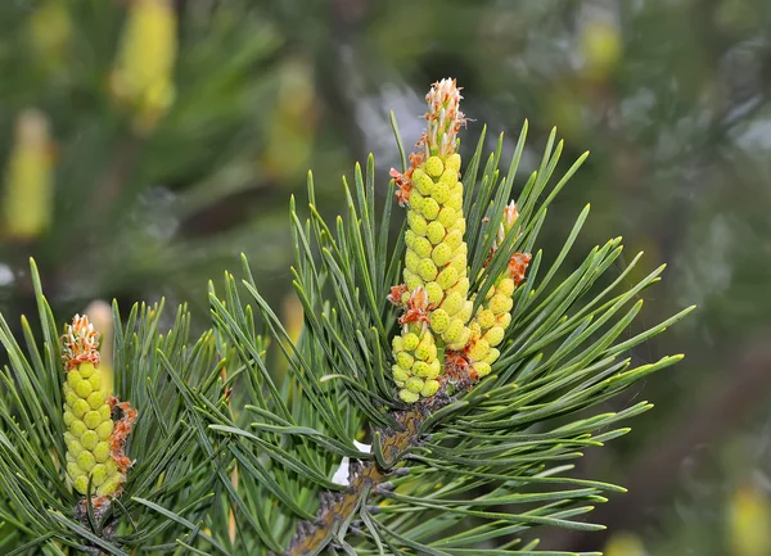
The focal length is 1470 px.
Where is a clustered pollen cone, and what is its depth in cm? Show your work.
Position in the image: (442, 267)
Edge pixels: (434, 393), (440, 82)
Size in the image = sqrt((440 - 434)^2 + (393 - 82)^2) = 311 px
Real size: about 5.3 cm
Depth = focal length * real size / size in the image = 1470 * 5.3 / 311 = 25.1 cm
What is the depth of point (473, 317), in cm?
26.2
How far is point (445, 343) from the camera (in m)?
0.26
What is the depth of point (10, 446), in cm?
25.6
